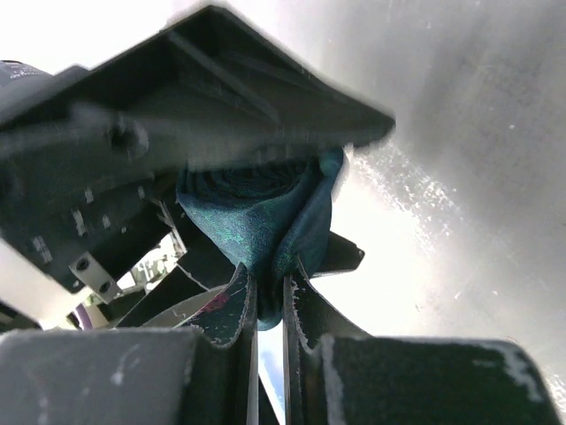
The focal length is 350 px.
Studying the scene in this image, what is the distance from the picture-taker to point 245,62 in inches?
4.81

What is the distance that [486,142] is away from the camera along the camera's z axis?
13.3 centimetres

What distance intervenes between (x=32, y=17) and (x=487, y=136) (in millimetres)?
797

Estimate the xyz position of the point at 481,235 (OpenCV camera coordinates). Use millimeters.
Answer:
(86, 8, 148)

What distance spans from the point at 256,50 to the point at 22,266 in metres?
0.113

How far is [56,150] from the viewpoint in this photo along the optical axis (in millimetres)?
89

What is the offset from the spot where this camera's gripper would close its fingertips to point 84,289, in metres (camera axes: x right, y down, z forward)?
(-0.083, 0.012, 0.002)

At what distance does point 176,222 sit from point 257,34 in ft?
0.310

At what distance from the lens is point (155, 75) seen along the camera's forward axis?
109 millimetres

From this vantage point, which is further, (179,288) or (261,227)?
(179,288)

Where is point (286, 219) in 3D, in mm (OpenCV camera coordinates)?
(1, 1, 124)

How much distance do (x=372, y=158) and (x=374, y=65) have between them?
0.167 feet

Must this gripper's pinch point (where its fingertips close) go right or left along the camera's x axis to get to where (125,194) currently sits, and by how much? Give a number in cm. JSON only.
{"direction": "left", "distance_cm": 6.3}

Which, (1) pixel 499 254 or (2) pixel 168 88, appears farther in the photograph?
(1) pixel 499 254

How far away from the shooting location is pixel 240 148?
98 millimetres

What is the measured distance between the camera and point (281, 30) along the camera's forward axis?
0.253 metres

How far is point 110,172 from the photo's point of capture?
0.100 meters

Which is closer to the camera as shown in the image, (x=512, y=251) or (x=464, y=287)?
(x=512, y=251)

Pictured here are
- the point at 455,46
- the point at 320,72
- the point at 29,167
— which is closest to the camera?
the point at 29,167

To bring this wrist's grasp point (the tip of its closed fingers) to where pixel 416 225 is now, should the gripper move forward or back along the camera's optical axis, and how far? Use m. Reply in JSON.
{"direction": "forward", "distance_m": 0.035}

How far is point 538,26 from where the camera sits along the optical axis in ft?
0.348

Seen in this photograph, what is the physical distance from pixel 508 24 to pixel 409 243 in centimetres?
11.2

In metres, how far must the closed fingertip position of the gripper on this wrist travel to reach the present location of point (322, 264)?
0.028

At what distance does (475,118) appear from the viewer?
0.134m

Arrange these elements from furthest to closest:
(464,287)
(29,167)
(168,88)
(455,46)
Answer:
(464,287) → (455,46) → (168,88) → (29,167)

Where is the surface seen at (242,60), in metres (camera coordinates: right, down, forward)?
(-0.014, -0.055, 0.123)

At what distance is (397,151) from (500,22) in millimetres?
73
